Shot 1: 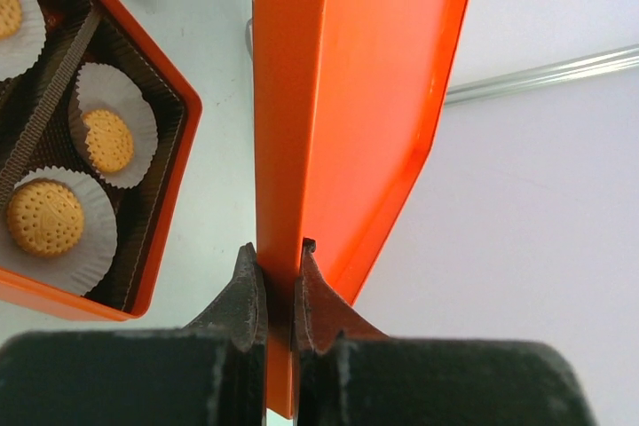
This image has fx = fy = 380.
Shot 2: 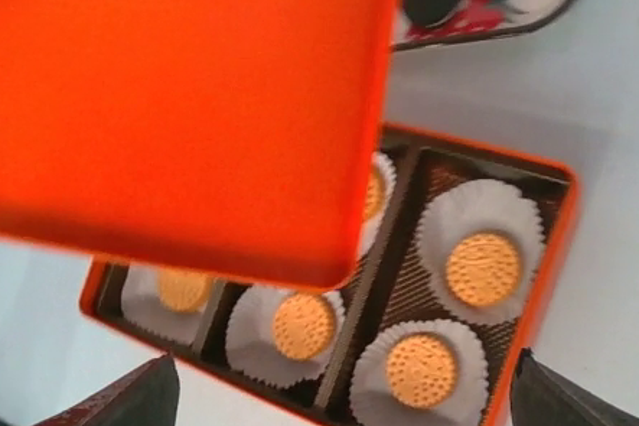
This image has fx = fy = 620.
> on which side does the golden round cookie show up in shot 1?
left
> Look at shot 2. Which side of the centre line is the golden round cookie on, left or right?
right
